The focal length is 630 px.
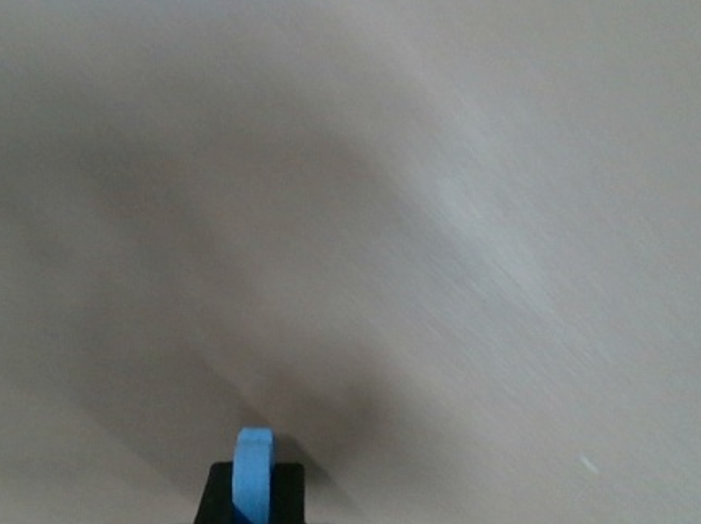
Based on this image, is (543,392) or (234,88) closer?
(234,88)

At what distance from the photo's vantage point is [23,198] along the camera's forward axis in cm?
14.0

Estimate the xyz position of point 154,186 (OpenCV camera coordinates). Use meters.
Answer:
(-0.045, -0.017, 0.142)

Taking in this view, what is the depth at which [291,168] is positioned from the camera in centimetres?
14.4

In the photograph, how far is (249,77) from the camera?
5.51 inches

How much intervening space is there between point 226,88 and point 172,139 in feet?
0.055

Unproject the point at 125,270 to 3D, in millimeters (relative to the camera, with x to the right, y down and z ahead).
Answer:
(-53, 2, 145)

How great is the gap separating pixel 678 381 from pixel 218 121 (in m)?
0.128

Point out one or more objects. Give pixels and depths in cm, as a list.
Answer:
- blue letter [252,480]: 13.4 cm

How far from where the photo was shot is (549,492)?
0.165 metres

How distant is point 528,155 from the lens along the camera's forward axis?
14.9 centimetres

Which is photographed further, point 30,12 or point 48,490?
point 48,490

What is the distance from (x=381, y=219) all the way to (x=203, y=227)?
41mm

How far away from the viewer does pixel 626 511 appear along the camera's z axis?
167 mm

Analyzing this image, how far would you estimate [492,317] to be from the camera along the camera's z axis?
6.12 inches

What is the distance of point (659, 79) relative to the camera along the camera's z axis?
14.8 centimetres

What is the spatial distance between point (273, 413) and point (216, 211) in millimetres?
51
